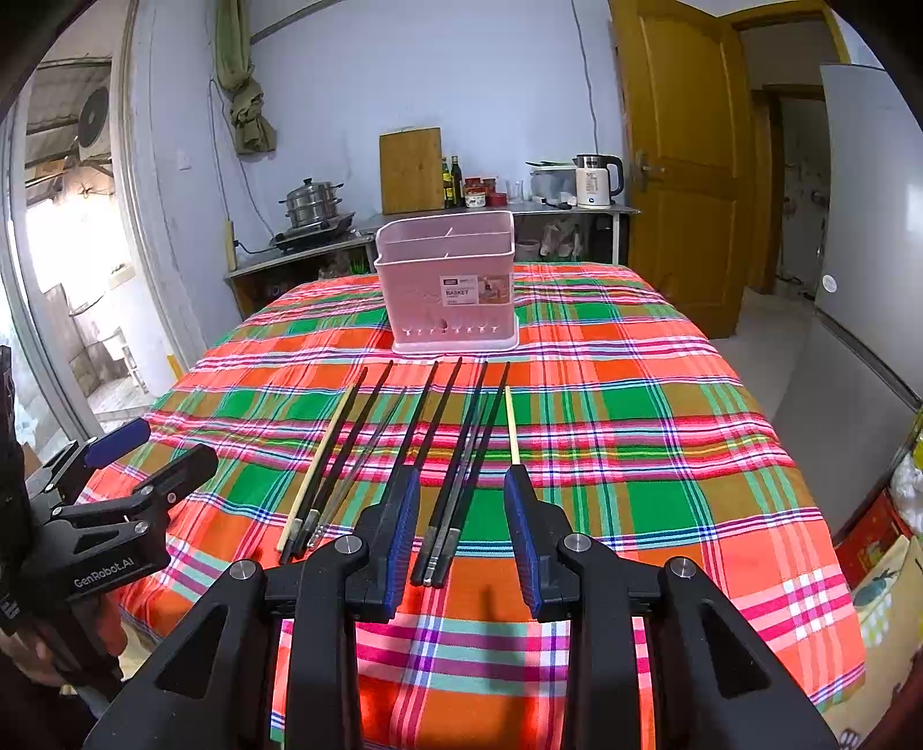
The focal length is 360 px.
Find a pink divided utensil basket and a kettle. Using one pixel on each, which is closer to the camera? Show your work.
Pink divided utensil basket: pixel (443, 269), depth ≈ 34.7 cm
Kettle: pixel (594, 194), depth ≈ 122.6 cm
Depths: 34.7 < 122.6
Closer: pink divided utensil basket
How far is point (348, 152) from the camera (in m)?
1.48
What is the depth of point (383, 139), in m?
1.45
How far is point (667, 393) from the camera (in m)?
0.28
